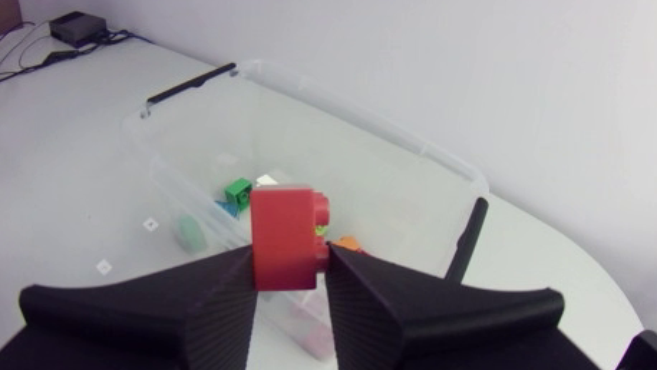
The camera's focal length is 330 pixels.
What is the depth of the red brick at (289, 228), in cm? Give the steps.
Physical size ≈ 3.1 cm
Endpoints: (289, 187), (289, 290)
Size in pixels = 290 - 187 = 103 px
Depth = focal length · physical size / size in pixels = 330 · 3.1 / 103 = 9.9 cm
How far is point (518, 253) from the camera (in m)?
0.416
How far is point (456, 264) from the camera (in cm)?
18.2
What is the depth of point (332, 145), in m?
0.341
